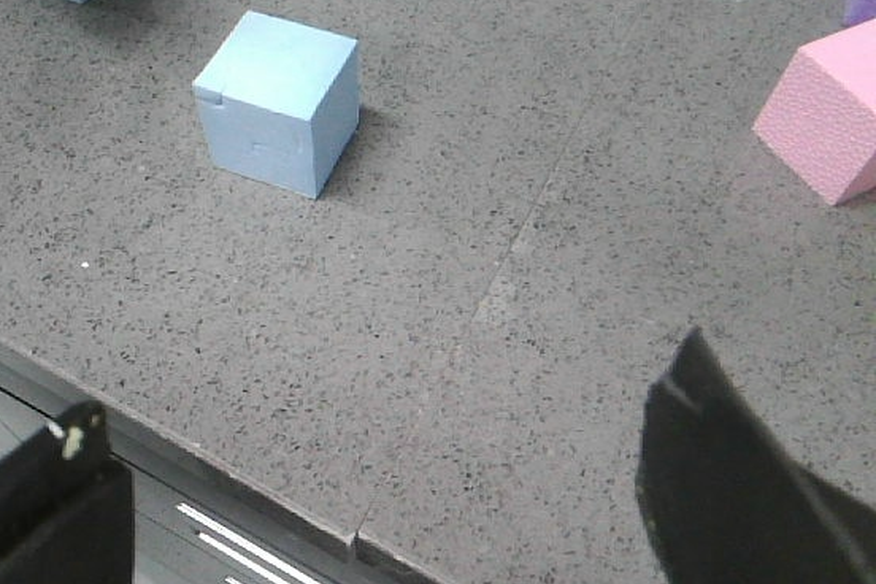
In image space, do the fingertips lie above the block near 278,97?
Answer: no
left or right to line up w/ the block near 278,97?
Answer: left
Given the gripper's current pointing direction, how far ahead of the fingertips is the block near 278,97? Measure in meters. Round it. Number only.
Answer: 0.26
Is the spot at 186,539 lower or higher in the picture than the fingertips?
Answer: lower
